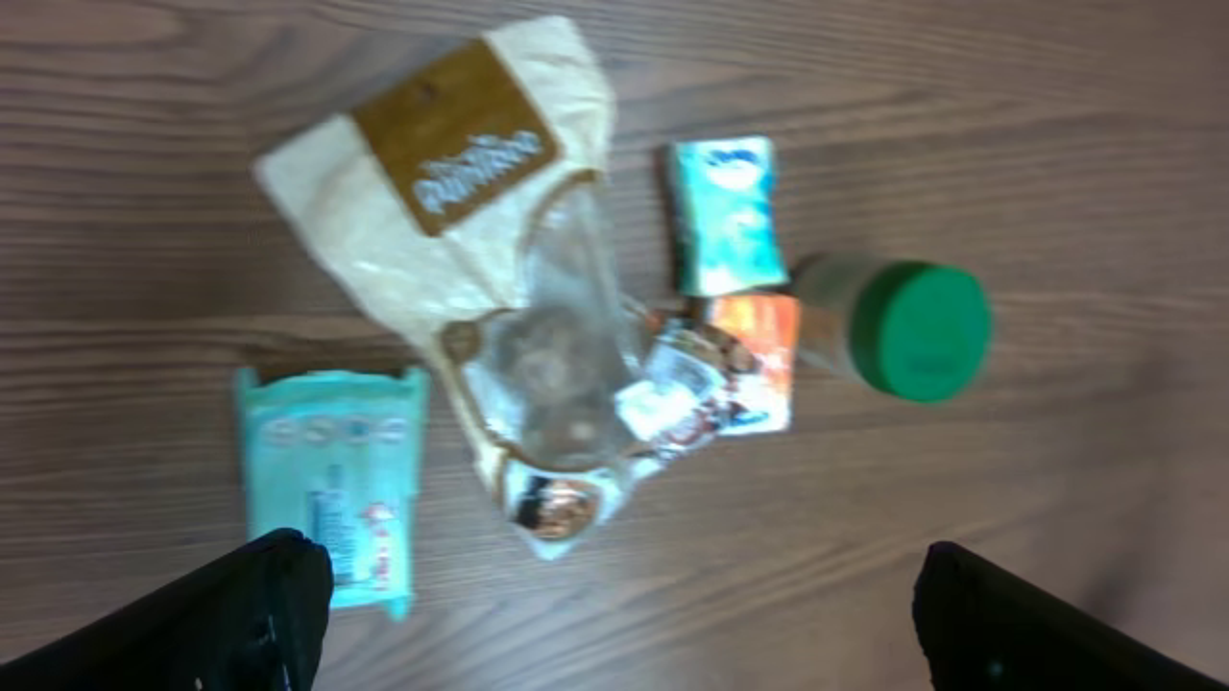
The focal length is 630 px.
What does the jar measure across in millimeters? Roughly 61 mm
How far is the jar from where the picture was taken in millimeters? Roughly 281 mm
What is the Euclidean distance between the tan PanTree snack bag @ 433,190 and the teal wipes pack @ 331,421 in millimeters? Roughly 110 mm
